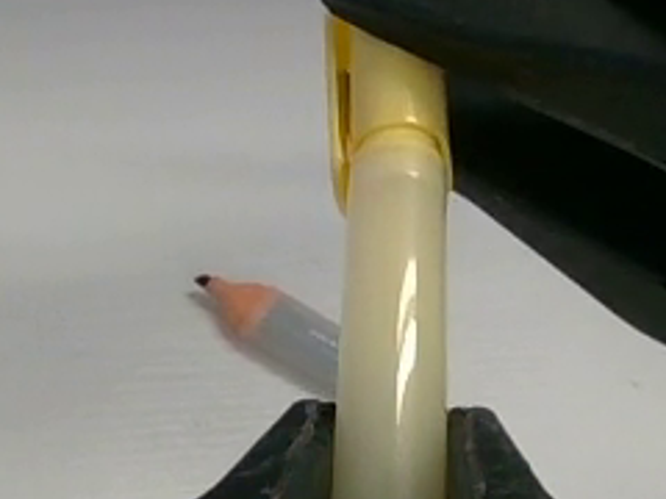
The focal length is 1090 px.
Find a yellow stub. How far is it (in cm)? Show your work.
Pixel: (400, 95)
Opposite edges: (332, 112), (445, 107)
Apparent size = sqrt((445 - 332)^2 + (112 - 107)^2) = 113 px
Real size ≈ 1.8 cm
Depth = focal length * real size / apparent size = 1090 * 1.8 / 113 = 17.4 cm
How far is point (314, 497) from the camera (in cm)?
10.6
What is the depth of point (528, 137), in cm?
18.1
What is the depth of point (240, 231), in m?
0.43
